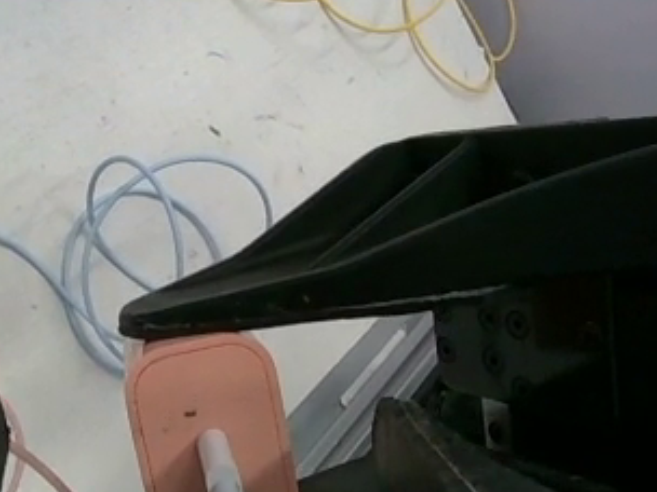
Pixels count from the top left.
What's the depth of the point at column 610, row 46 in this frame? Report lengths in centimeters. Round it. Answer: 68 centimeters.
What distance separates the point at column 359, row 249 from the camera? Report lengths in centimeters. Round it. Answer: 16 centimeters.
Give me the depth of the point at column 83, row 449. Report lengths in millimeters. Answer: 378 millimeters.
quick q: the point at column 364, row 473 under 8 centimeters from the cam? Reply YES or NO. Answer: NO.
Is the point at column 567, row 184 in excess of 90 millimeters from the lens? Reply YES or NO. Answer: YES.
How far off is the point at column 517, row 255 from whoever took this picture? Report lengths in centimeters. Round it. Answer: 14 centimeters.
